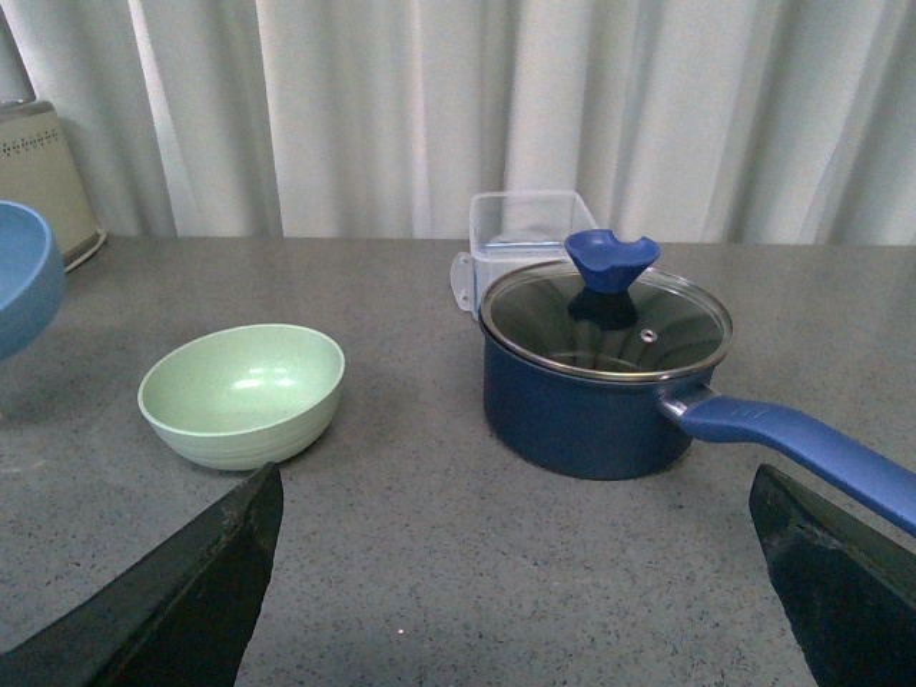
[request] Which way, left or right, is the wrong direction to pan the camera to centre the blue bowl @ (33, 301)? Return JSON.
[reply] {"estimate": "right"}
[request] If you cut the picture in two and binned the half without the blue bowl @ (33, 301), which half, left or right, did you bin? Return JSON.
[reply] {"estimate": "right"}
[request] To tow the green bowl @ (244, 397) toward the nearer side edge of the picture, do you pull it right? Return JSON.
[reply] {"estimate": "no"}
